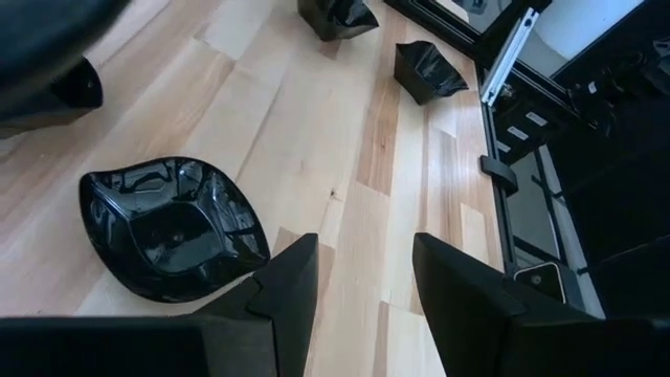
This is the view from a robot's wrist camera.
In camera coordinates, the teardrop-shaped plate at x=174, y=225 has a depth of 193 mm.
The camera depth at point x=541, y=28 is 3428 mm.
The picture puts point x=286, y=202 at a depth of 265 mm.
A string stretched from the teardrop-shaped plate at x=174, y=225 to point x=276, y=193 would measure 87 mm.
